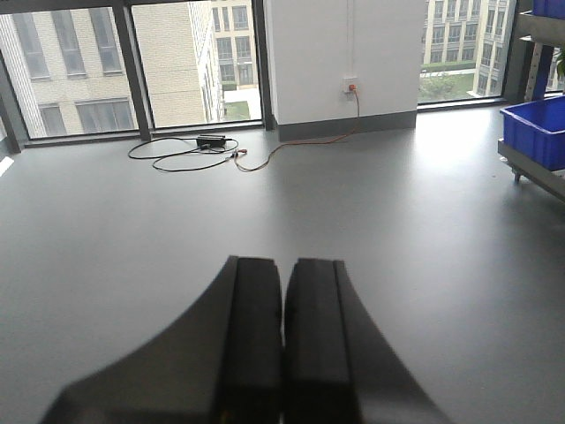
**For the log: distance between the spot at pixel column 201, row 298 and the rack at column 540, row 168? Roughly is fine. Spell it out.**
one hundred ninety-one centimetres

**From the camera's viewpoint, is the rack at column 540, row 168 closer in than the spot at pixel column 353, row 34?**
yes

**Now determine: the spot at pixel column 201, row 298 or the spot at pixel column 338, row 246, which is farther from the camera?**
the spot at pixel column 338, row 246

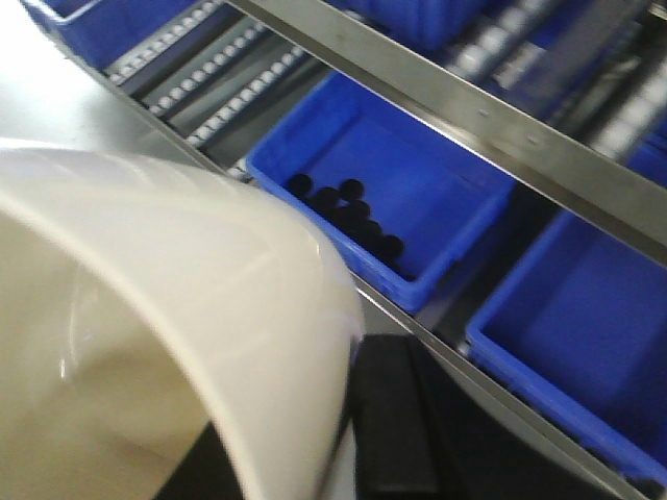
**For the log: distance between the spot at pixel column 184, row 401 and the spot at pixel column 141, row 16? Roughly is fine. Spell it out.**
one hundred twenty-five centimetres

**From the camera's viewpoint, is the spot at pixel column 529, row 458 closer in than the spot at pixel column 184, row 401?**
yes

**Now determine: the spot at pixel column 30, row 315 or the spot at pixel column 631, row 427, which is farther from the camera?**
the spot at pixel column 631, row 427

